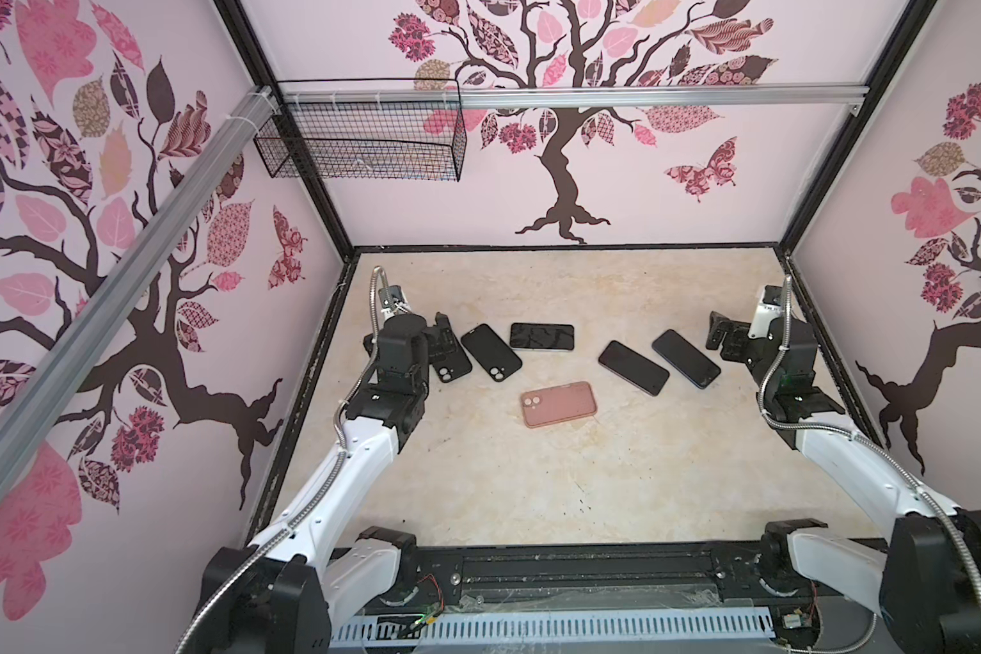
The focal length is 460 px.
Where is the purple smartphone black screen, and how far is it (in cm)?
(644, 373), 99.7 cm
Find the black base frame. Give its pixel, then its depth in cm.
(622, 580), 76.1 cm
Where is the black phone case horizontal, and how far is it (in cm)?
(566, 336), 106.0 cm
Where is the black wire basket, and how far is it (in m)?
(299, 139), 0.975 m
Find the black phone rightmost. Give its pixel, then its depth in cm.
(670, 345), 103.6 cm
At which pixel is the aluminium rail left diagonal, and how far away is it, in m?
(44, 377), 0.499 m
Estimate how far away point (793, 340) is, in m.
0.63
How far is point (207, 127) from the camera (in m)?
0.77
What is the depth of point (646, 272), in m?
1.19
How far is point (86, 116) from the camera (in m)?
0.56
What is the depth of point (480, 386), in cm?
98.2
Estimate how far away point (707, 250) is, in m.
1.24
